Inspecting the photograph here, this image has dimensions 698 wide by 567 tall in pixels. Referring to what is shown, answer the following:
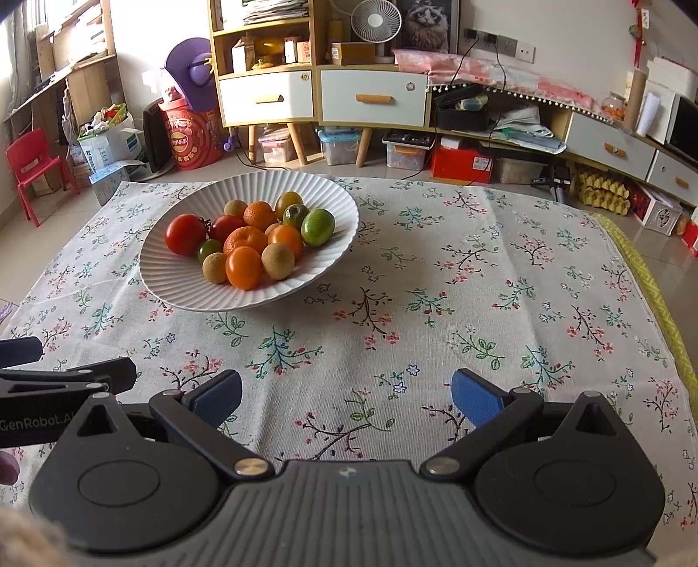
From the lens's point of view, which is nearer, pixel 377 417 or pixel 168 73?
pixel 377 417

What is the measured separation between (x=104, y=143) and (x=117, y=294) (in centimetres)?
142.5

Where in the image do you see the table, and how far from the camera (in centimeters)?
(501, 305), 25.9 centimeters

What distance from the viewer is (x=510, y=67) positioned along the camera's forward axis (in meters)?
0.84

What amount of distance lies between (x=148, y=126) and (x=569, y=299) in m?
1.52

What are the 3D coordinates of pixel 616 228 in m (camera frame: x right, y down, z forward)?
(0.410, -0.103, 0.357)

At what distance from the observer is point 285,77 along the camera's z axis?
0.94 m

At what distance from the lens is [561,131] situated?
35.44 inches

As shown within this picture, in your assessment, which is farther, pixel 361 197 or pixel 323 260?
pixel 361 197

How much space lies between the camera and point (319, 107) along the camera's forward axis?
101.4 cm

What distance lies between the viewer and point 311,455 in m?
0.18

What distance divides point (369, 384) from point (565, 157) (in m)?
1.22

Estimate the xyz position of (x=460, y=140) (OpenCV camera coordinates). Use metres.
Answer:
(0.418, -0.572, 1.041)

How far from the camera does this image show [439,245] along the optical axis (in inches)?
12.61

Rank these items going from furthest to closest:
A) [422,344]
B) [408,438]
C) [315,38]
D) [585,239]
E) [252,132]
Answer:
[252,132], [315,38], [585,239], [422,344], [408,438]

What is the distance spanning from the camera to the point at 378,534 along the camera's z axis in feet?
0.13

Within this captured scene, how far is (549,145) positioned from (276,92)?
1.00m

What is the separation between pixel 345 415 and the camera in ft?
0.66
